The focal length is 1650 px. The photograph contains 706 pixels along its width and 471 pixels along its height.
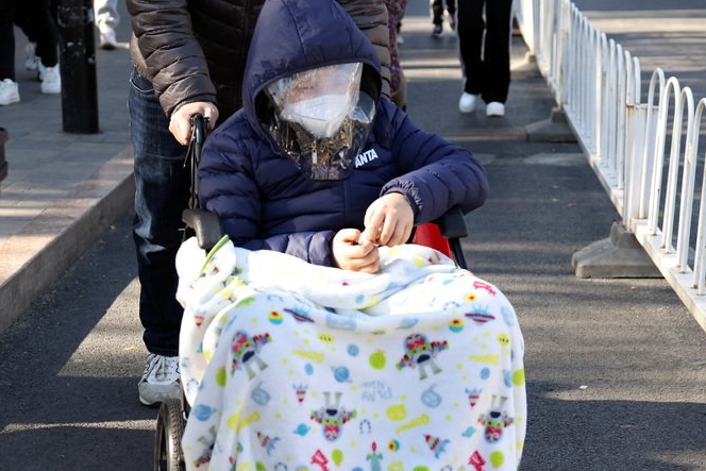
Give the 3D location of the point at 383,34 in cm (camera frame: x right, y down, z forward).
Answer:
(9, -58, 473)

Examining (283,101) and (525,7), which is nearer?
(283,101)

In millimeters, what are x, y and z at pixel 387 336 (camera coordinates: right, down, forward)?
(72, 211, 3456)

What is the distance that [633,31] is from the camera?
17.7 m

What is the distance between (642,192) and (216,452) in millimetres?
4001

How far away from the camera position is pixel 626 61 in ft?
25.0

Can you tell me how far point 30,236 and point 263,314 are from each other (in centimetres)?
391

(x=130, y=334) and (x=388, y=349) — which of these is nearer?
(x=388, y=349)

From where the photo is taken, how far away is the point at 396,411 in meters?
3.44

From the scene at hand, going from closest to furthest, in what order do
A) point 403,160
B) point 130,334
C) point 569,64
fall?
point 403,160 → point 130,334 → point 569,64

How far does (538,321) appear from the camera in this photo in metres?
6.42

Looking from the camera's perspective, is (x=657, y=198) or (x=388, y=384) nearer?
(x=388, y=384)

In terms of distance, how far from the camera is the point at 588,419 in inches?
205

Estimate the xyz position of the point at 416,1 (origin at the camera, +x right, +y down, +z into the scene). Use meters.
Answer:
(0.90, -3.32, 23.31)

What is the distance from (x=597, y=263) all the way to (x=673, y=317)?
0.72 meters

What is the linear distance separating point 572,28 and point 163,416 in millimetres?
7019

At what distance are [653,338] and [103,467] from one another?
7.62ft

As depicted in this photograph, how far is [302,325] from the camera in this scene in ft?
11.3

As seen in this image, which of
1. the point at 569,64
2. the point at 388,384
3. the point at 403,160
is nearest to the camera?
the point at 388,384

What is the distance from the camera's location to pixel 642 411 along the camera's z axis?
5276 mm

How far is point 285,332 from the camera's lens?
3.42 metres

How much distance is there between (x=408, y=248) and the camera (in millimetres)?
3913

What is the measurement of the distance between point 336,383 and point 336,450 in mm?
137
